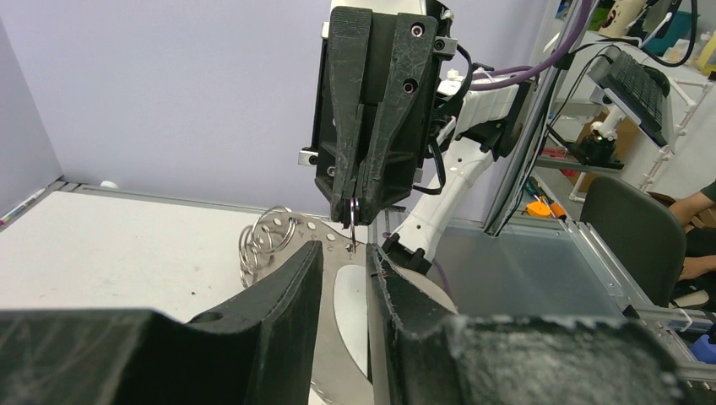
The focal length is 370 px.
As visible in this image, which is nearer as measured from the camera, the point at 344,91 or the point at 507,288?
the point at 344,91

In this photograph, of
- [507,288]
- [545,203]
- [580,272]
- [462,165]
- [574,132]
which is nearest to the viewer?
[462,165]

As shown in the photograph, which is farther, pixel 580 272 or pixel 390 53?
pixel 580 272

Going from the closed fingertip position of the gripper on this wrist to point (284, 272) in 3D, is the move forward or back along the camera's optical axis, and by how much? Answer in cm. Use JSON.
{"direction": "back", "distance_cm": 4.3}

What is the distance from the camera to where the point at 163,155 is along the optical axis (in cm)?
83.1

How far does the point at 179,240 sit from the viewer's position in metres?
0.726

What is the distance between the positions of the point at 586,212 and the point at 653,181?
4.288ft

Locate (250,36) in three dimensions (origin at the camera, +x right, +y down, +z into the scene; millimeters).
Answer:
(-199, -321, 683)

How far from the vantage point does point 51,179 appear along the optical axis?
841 mm

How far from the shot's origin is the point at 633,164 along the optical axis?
230.3cm

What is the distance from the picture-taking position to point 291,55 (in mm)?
699

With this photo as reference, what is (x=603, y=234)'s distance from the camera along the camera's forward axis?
49.33 inches

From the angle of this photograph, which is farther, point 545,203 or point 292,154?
point 545,203

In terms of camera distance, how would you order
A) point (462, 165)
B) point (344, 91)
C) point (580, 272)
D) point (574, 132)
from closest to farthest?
point (344, 91)
point (462, 165)
point (580, 272)
point (574, 132)

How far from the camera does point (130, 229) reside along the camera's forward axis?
73.5cm

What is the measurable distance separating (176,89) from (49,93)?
27.7 centimetres

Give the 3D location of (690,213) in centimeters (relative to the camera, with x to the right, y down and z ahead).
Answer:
(143.5, 2.9, 154.9)

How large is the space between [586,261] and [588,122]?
0.730 m

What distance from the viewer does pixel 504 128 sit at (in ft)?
1.750

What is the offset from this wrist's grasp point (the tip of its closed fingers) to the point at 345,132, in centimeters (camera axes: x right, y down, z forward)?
(0.0, -5.3, 2.8)

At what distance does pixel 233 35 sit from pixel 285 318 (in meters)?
0.731

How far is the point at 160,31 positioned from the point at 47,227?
0.443 metres

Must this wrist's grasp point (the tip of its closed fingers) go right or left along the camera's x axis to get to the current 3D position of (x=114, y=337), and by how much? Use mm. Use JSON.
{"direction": "left", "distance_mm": 17}

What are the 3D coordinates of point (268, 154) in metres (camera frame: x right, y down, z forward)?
(-0.197, -0.117, 0.819)

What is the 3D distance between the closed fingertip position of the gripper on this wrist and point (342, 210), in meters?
0.020

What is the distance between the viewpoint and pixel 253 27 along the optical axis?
673 millimetres

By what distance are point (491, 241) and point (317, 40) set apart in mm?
578
